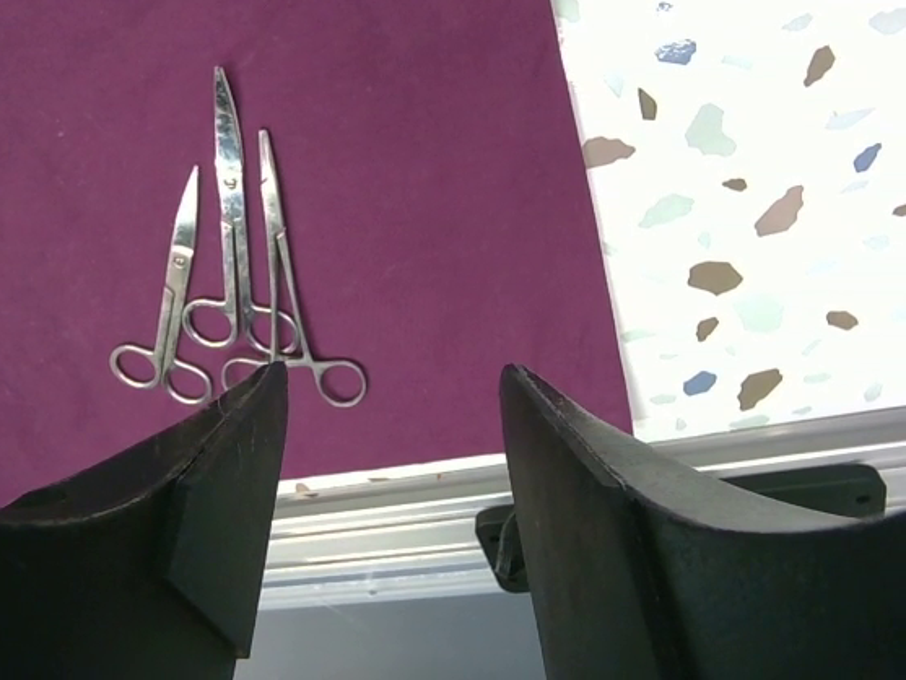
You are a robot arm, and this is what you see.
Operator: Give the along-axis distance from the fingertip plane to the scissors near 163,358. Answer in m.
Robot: 0.099 meters
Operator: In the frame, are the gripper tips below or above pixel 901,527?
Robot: Above
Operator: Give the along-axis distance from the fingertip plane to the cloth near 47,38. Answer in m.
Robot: 0.140 meters
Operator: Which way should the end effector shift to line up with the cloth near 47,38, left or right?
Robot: Left
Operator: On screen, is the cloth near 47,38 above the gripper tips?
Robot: Yes
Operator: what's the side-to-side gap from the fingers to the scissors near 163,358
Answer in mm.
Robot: 116 millimeters left
